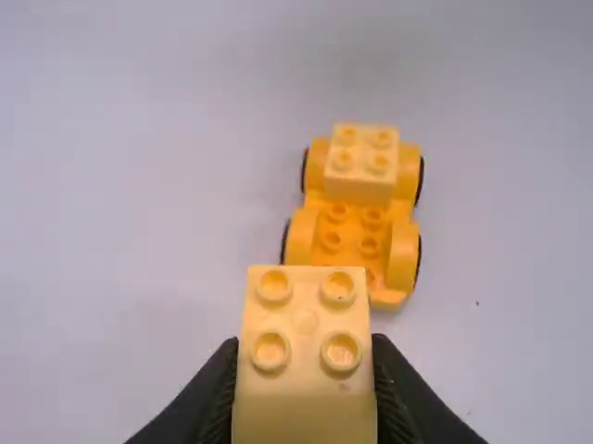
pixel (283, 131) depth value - 236 millimetres.
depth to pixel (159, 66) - 287 millimetres.
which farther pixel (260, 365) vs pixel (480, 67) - Pixel (480, 67).
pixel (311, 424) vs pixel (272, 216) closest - Pixel (311, 424).
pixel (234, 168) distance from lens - 221 millimetres.
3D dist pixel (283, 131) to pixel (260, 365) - 180 millimetres.
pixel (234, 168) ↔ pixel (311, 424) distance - 168 millimetres.
